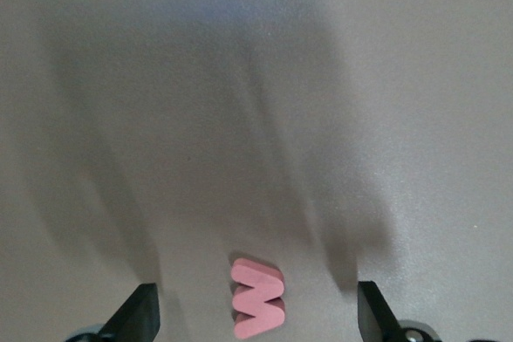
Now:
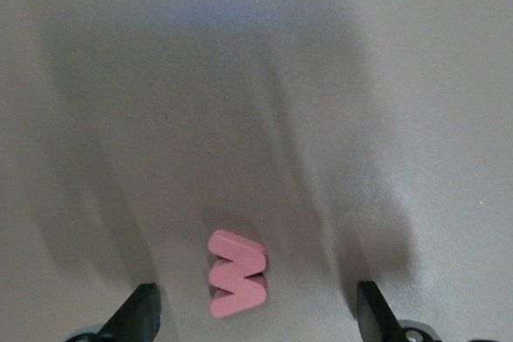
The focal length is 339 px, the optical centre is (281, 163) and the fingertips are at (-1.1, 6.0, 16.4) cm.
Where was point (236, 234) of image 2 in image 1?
[256, 262]
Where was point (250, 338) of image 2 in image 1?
out of view
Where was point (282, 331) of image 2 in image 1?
out of view
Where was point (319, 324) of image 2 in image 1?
[333, 339]
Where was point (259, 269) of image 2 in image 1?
[278, 294]
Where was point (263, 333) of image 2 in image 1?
out of view
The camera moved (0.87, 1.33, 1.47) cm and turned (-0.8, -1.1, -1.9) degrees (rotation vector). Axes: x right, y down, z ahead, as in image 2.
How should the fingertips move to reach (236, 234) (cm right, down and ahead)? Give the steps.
Same point in image 1: (256, 262)
Lens distortion: small
With the camera's turn undone = (256, 262) rotated by (0.8, 1.1, 1.9) degrees = (259, 256)
Shift in x = 259 - 236 = 23 px
Pixels from centre = 259 - 281 = -22 px
Depth = (focal length * move right - pixels from centre * move ahead) / shift = (339 * 0.87 - (-22) * 1.47) / 23 = (294.93 - (-32.34)) / 23 = 327.27 / 23 = 14.2 cm
Right of the camera = (x - centre x) * depth / focal length = (236 - 281) * 14.2 / 339 = -1.9 cm
Down from the camera = (y - centre y) * depth / focal length = (234 - 163) * 14.2 / 339 = 3.0 cm
From the fingertips = (right, down, depth) - fingertips = (-1.9, 3.0, 14.2) - (-1.1, 6.0, 16.4) = (-0.8, -3.0, -2.2) cm
Is that point where the fingertips would close? no
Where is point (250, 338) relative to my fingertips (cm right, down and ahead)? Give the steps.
Same point in image 1: out of view, so can't triangulate
Depth ≈ 15.0 cm
Right of the camera = (x - centre x) * depth / focal length = (250 - 281) * 15.0 / 339 = -1.4 cm
Down from the camera = (y - centre y) * depth / focal length = (338 - 163) * 15.0 / 339 = 7.7 cm
From the fingertips = (right, down, depth) - fingertips = (-1.4, 7.7, 15.0) - (-1.1, 6.0, 16.4) = (-0.3, 1.7, -1.4) cm
Is that point where the fingertips would close? maybe
